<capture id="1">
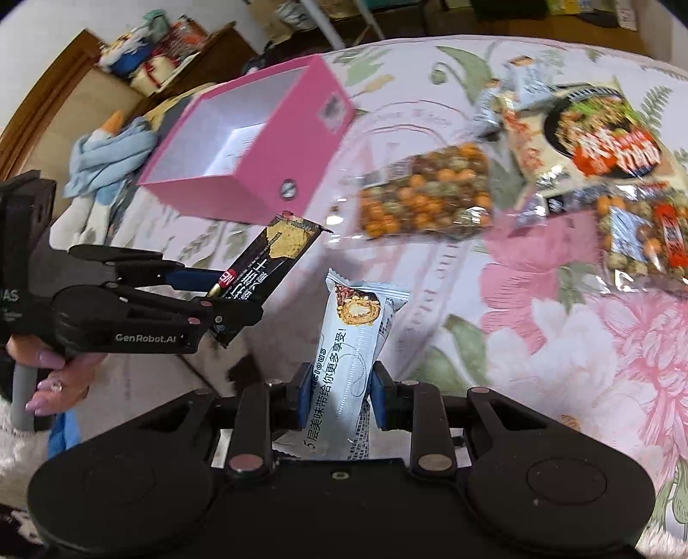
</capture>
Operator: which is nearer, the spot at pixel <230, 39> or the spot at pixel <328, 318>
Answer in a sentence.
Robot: Checking the spot at pixel <230, 39> against the spot at pixel <328, 318>, the one with less depth is the spot at pixel <328, 318>.
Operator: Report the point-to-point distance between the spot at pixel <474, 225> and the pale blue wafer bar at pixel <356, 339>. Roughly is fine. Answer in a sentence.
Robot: The distance of the spot at pixel <474, 225> from the pale blue wafer bar at pixel <356, 339> is about 160 mm.
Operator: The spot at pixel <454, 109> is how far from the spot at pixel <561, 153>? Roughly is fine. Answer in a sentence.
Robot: distance from the spot at pixel <561, 153> to the spot at pixel <454, 109> is roughly 162 mm
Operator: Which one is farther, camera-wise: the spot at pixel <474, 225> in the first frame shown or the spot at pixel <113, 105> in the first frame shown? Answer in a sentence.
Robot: From the camera's viewpoint, the farther of the spot at pixel <474, 225> in the first frame shown and the spot at pixel <113, 105> in the first frame shown is the spot at pixel <113, 105> in the first frame shown.
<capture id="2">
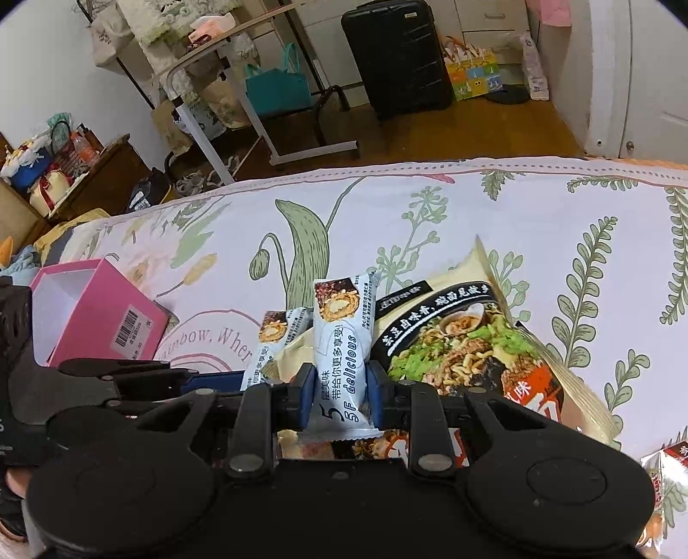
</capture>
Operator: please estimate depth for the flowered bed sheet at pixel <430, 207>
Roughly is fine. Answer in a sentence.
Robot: The distance from the camera to the flowered bed sheet at pixel <430, 207> is 275 mm.
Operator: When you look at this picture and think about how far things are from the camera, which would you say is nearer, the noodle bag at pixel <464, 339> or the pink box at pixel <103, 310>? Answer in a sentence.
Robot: The nearer to the camera, of the noodle bag at pixel <464, 339> and the pink box at pixel <103, 310>, is the noodle bag.
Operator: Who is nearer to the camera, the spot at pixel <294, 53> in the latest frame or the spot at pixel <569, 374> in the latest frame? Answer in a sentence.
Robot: Depth-wise, of the spot at pixel <294, 53> in the latest frame and the spot at pixel <569, 374> in the latest frame, the nearer is the spot at pixel <569, 374> in the latest frame.
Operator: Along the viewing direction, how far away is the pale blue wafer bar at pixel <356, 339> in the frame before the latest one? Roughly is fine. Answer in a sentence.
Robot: The z-distance from the camera to the pale blue wafer bar at pixel <356, 339> in the frame before the latest one is 136 mm.
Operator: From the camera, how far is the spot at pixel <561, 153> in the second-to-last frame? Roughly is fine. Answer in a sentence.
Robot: The spot at pixel <561, 153> in the second-to-last frame has a depth from the camera of 192 mm.
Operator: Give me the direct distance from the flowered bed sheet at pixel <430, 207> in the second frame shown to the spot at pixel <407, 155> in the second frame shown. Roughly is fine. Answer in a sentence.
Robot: The real-world distance between the flowered bed sheet at pixel <430, 207> in the second frame shown and the spot at pixel <407, 155> in the second frame shown is approximately 911 mm.
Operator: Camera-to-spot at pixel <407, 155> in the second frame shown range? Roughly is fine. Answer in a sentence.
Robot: The spot at pixel <407, 155> in the second frame shown lies at roughly 1058 mm from the camera.
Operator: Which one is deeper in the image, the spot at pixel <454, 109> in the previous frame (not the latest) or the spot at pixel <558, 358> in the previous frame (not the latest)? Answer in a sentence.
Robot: Ranking the spot at pixel <558, 358> in the previous frame (not the latest) and the spot at pixel <454, 109> in the previous frame (not the latest) by depth, the farther comes out as the spot at pixel <454, 109> in the previous frame (not the latest).
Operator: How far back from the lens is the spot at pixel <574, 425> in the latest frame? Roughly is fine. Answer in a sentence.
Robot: From the lens, the spot at pixel <574, 425> in the latest frame is about 113 mm away.
